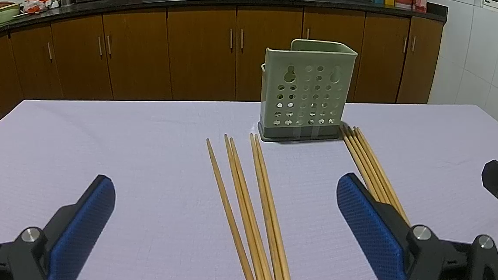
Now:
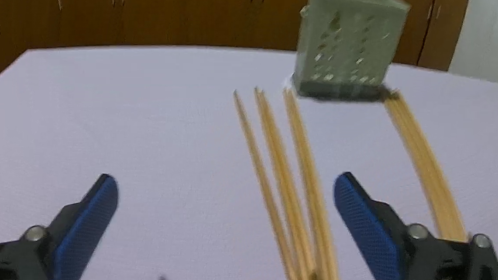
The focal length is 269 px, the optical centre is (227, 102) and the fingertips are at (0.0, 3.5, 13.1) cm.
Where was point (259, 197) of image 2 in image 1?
[225, 224]
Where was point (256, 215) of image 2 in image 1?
[223, 238]
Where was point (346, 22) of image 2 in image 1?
[299, 73]
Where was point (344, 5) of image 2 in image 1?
[296, 58]
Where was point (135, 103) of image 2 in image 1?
[123, 150]
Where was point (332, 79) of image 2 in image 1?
[292, 124]
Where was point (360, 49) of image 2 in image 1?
[314, 95]
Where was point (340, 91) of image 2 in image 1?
[300, 133]
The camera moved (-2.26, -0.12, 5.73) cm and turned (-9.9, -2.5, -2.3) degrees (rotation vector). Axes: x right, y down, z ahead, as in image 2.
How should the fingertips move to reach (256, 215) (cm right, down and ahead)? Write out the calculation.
Same point in image 1: (223, 238)
Lens distortion: too large to triangulate
Depth ≈ 20.6 cm
Right of the camera ≈ 2.4 cm
Down from the camera ≈ 9.2 cm
From the fingertips = (right, down, depth) - fingertips = (2.4, 9.2, 20.6) - (0.0, 3.5, 13.1) = (2.4, 5.7, 7.5) cm
Between the fingers? no
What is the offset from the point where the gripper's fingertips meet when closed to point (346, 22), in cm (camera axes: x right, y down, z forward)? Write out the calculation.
Same point in image 1: (299, 73)
Lens distortion: too large to triangulate
Depth ≈ 28.0 cm
Right of the camera ≈ 13.8 cm
Down from the camera ≈ -9.4 cm
From the fingertips = (right, down, depth) - fingertips = (13.8, -9.4, 28.0) - (0.0, 3.5, 13.1) = (13.8, -12.9, 14.9) cm
Between the fingers? no
